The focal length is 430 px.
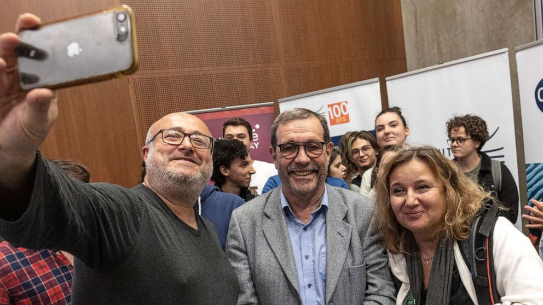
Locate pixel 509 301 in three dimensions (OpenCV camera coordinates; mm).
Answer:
(887, 557, 1588)

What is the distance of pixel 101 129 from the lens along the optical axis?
210 inches

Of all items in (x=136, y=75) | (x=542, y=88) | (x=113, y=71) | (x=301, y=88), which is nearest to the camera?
(x=113, y=71)

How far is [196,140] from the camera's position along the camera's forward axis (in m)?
1.91

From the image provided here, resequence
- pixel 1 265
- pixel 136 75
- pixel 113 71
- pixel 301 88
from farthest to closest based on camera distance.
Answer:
pixel 301 88, pixel 136 75, pixel 1 265, pixel 113 71

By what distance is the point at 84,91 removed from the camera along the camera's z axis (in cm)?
525

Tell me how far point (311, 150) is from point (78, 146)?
401 centimetres

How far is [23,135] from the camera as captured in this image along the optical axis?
2.65 feet

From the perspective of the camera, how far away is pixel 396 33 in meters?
7.42

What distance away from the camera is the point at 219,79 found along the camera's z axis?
6211mm

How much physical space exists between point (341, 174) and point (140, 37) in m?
3.34

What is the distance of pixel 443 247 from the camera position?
183 cm

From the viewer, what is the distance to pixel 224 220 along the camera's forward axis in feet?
8.14

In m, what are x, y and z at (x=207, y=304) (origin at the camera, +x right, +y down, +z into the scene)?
(-0.23, 0.55, 1.55)

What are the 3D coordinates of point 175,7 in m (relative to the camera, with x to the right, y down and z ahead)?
(-1.32, -2.00, 5.89)

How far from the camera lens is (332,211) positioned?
210cm

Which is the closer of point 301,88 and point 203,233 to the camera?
point 203,233

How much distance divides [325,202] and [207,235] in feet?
2.05

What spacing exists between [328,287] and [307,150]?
25.6 inches

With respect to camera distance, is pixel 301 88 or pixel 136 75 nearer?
pixel 136 75

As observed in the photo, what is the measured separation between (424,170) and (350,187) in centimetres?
224

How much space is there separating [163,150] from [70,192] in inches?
34.5

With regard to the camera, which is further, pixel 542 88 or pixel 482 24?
pixel 482 24
